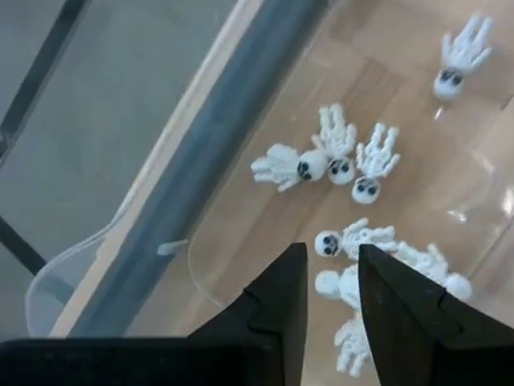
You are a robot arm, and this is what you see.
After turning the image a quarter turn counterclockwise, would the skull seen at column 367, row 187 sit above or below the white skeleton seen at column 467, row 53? below
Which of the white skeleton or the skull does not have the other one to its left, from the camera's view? the skull
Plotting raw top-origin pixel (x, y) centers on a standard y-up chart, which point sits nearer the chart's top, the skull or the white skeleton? the skull
